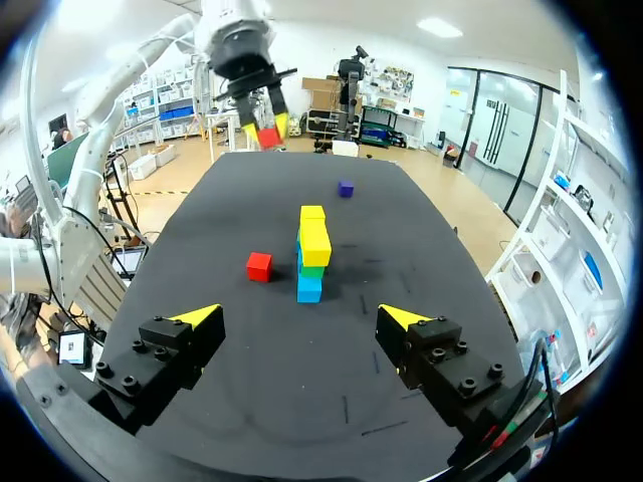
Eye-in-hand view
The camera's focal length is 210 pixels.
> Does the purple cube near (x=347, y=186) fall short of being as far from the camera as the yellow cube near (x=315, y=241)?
no
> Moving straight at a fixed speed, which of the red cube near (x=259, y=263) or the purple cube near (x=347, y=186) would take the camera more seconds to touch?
the purple cube
